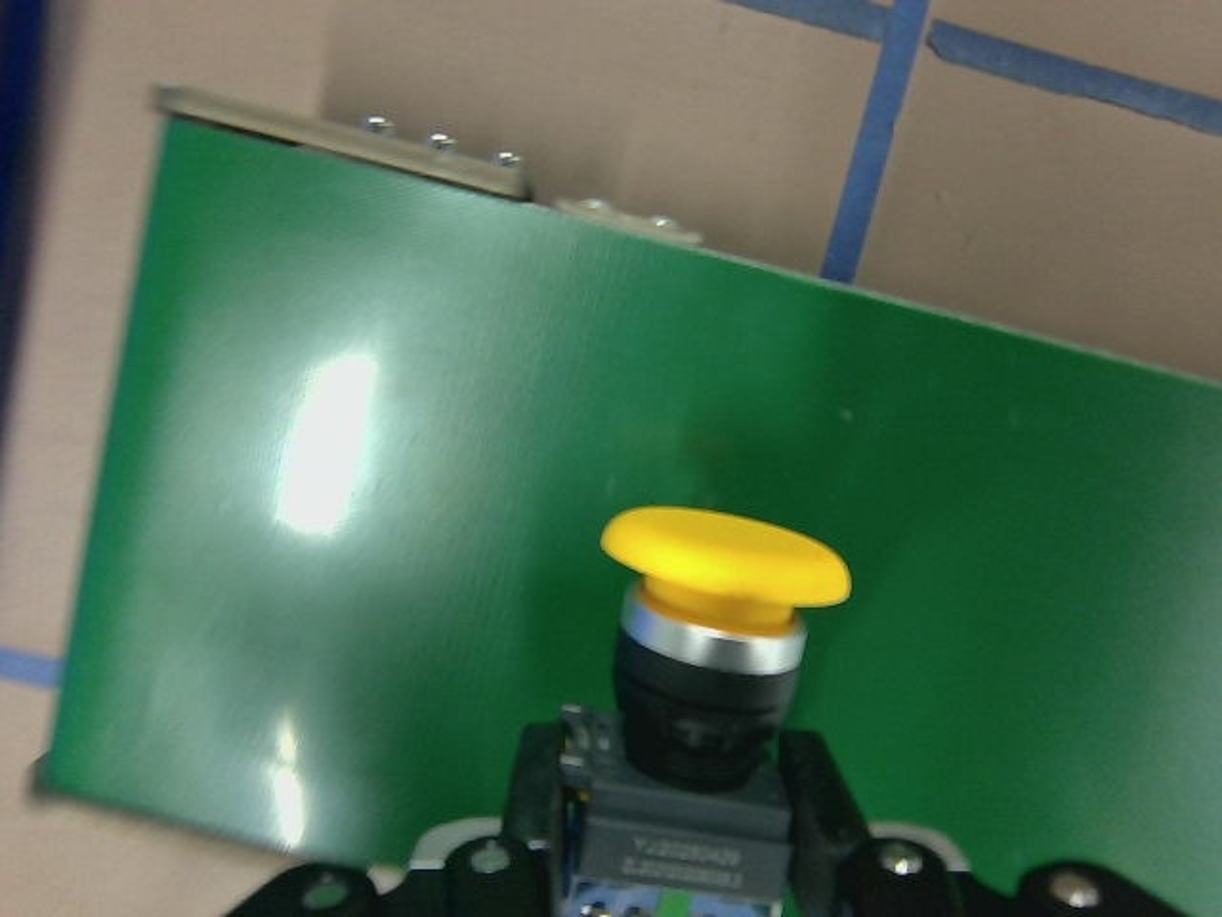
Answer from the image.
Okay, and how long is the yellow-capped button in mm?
about 40 mm
